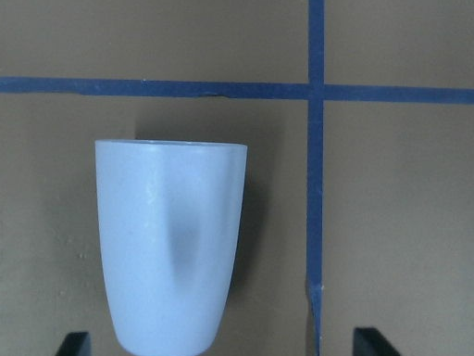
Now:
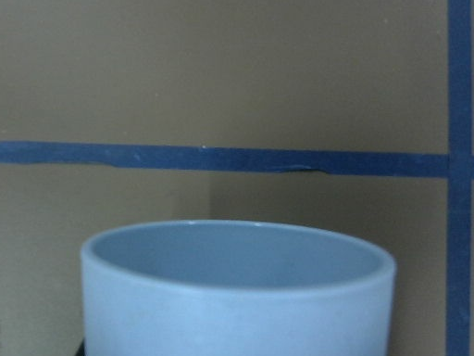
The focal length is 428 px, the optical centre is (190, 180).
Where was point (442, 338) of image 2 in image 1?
[305, 207]
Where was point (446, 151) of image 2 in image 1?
[307, 81]
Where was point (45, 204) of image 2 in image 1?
[32, 121]
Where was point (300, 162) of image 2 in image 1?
[210, 90]
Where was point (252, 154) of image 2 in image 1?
[177, 85]
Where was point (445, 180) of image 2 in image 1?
[306, 101]
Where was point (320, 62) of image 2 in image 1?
[223, 21]
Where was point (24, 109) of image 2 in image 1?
[14, 54]
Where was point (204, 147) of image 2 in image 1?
[144, 80]
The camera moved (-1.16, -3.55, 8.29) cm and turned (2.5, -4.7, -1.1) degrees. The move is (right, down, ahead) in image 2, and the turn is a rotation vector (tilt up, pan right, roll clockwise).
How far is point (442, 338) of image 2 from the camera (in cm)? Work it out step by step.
Same point in image 1: (305, 207)
Lens distortion: small
With the camera's turn undone = (305, 207) rotated by (-2.5, 4.7, 1.1) degrees = (343, 229)
Parallax in y = 229 − 338 = -109 px
Pixels from centre = 229 − 180 = 49 px
Depth = (focal length × move down − pixels from centre × move ahead) / parallax = (428 × (-3.55) − 49 × 8.29) / (-109) = (-1519.4 − 406.21) / (-109) = -1925.61 / (-109) = 17.7 cm
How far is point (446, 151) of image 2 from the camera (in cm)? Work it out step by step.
Same point in image 1: (307, 81)
Lens distortion: small
With the camera's turn undone = (307, 81) rotated by (-2.5, 4.7, 1.1) degrees = (346, 101)
Parallax in x = 346 − 446 = -100 px
Pixels from centre = 346 − 190 = 156 px
Depth = (focal length × move right − pixels from centre × move ahead) / parallax = (428 × (-1.16) − 156 × 8.29) / (-100) = (-496.48 − 1293.24) / (-100) = -1789.72 / (-100) = 17.9 cm
